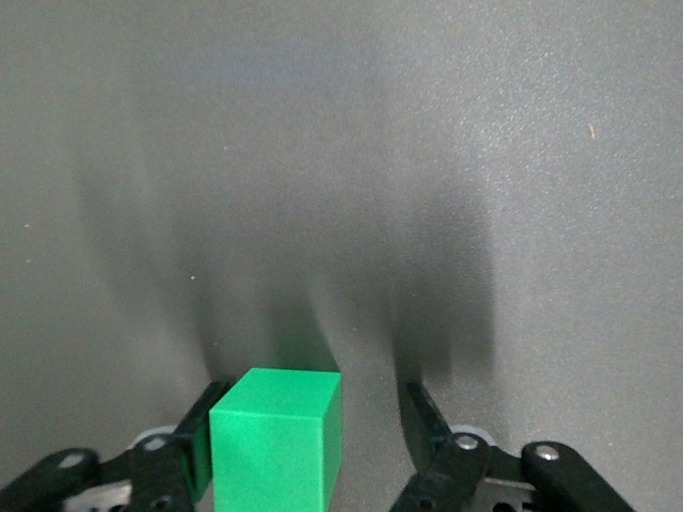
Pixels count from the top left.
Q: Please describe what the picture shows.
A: The picture shows a bright green block between the black fingers of an open gripper, above a plain grey surface with soft shadows.
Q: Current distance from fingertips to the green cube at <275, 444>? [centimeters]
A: 4 cm
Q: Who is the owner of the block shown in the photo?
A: The photo does not indicate who owns the block.
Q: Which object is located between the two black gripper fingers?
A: A green block.
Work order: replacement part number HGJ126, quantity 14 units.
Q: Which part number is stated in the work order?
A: The stated part number is HGJ126.
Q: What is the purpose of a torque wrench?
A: A torque wrench is used to tighten a fastener to a specified torque.
